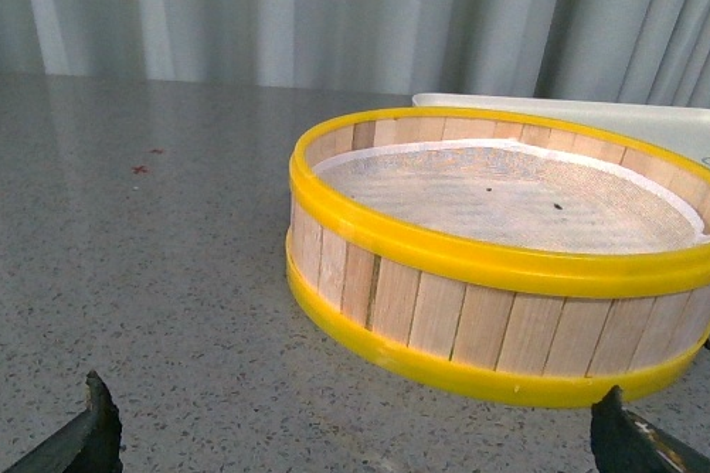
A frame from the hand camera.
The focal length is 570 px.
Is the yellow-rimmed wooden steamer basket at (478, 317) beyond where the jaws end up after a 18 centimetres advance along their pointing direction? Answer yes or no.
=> No.
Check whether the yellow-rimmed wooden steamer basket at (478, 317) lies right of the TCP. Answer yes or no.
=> Yes.
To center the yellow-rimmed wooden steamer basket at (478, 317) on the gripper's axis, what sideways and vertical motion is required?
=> Right 5.8 centimetres; down 4.2 centimetres.
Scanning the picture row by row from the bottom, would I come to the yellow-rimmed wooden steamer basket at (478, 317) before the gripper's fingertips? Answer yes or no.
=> No.
